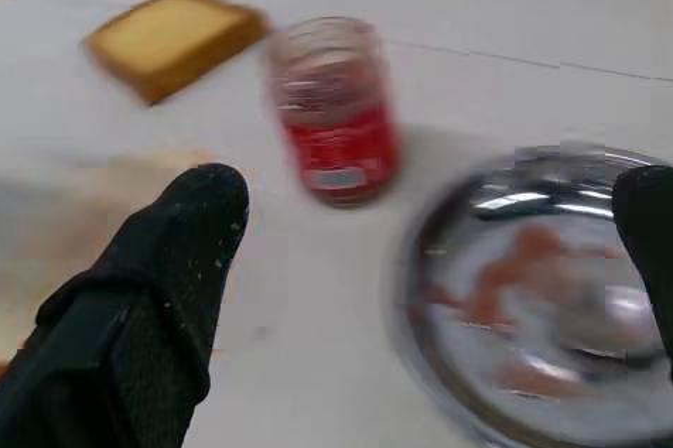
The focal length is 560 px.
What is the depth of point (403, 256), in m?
0.228
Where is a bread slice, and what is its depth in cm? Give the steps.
Location: (176, 36)
Edge pixels: (115, 74), (228, 3)
Apparent size = √((228 − 115)² + (74 − 3)²) = 133 px
True size ≈ 10.5 cm
Depth = focal length × true size / apparent size = 560 × 10.5 / 133 = 44.2 cm
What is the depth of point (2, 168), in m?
0.365
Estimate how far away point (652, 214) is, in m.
0.090
